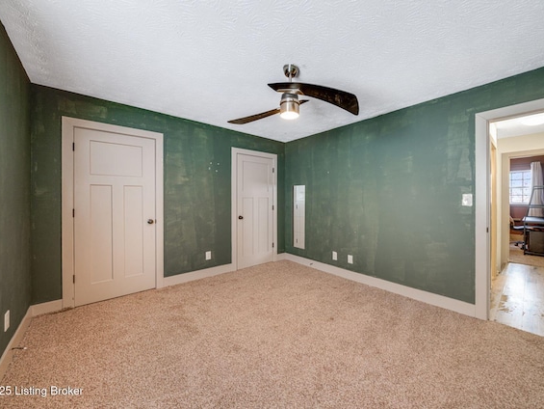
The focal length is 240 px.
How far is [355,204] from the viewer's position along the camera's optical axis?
3595 millimetres

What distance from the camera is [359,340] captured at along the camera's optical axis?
2.07 m

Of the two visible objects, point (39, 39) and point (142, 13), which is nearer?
point (142, 13)

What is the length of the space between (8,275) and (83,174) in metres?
1.29

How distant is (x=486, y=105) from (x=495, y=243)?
2570mm

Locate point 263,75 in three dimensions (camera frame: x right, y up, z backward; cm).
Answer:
(-7, 122, -226)

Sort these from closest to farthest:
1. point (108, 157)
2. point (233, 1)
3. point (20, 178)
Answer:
point (233, 1), point (20, 178), point (108, 157)

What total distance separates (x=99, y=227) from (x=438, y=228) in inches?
159

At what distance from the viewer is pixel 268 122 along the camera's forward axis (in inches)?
141

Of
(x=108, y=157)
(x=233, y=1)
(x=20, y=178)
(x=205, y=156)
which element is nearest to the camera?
(x=233, y=1)

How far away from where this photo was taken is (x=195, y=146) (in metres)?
3.69

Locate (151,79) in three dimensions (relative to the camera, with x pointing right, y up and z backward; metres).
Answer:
(-1.19, 1.24, -2.43)

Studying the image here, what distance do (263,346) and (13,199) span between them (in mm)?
2438

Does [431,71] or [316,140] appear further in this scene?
[316,140]

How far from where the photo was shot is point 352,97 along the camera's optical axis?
6.46ft

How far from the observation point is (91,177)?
291cm

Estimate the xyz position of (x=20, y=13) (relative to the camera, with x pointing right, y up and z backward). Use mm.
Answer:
(-1603, 1227, -1614)

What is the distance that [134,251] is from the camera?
3.21m

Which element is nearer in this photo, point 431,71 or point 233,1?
point 233,1

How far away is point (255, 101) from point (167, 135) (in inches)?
55.9

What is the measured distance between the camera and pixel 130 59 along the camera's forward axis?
2.09m

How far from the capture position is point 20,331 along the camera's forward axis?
2.20 meters

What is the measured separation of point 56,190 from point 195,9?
2469 millimetres
